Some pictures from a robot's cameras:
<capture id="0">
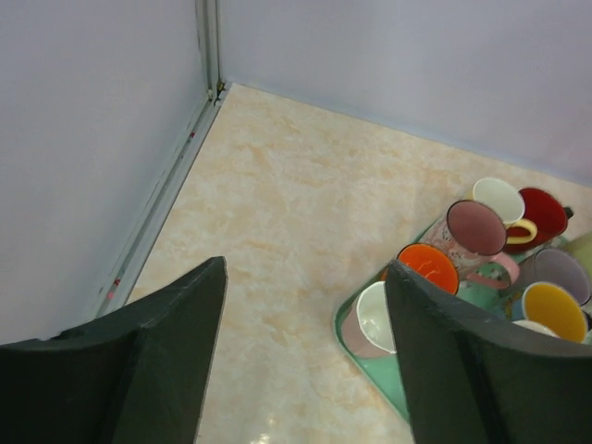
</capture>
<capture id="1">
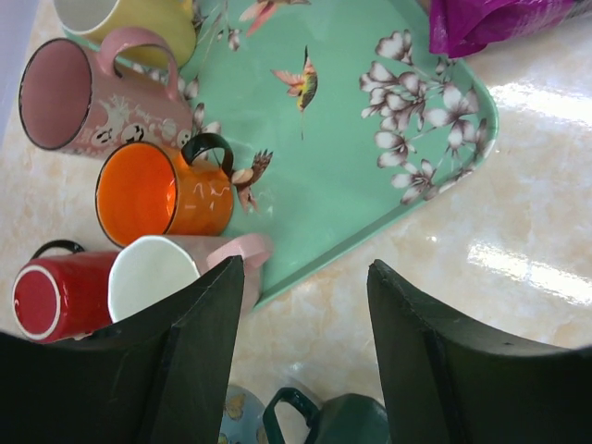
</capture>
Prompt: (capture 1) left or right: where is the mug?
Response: left

